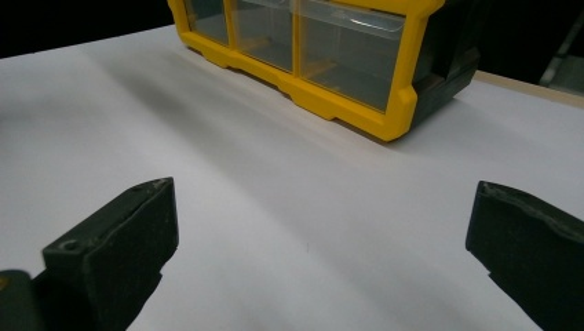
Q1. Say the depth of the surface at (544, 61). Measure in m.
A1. 0.96

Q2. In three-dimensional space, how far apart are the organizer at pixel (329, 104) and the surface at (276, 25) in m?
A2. 0.11

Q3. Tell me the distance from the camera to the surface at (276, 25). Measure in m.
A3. 0.32

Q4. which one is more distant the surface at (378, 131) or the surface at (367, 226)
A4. surface at (378, 131)

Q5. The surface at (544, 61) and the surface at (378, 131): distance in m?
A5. 1.06

